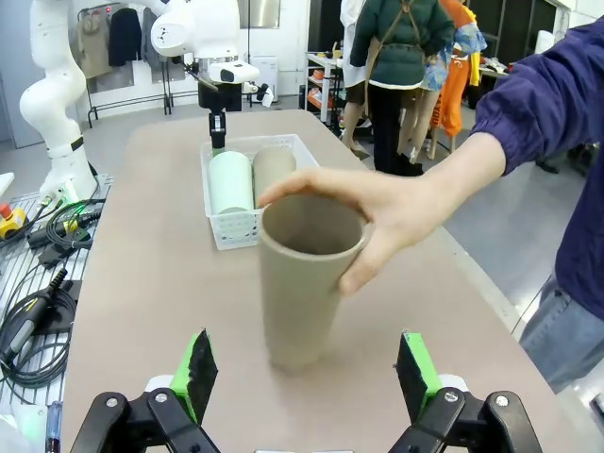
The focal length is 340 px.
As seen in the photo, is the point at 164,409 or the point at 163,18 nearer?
the point at 164,409

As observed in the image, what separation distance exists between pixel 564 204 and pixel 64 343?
353.2cm

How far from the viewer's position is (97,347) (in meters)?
0.372

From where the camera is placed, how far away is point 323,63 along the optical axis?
2.898 m

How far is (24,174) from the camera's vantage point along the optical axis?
255.4 cm

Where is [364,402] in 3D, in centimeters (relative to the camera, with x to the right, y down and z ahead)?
(6.8, 18.2, 34.5)

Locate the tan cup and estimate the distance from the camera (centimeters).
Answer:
[300, 303], 28.5 centimeters

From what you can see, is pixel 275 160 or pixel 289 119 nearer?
pixel 275 160

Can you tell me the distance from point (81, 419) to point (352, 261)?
0.349 m

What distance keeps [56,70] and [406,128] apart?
2.283 metres

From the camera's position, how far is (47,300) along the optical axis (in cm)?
53.9

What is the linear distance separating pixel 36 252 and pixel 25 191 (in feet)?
8.017

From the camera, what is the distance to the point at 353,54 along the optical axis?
1.966 m

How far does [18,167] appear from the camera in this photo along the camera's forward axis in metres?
2.675

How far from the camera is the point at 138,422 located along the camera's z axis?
0.267 ft

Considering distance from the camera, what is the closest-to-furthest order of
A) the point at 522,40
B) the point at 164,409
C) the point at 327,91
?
the point at 164,409 < the point at 327,91 < the point at 522,40

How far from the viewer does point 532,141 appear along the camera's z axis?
0.855ft

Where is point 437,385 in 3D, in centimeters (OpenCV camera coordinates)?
(4.2, 4.6, 9.5)
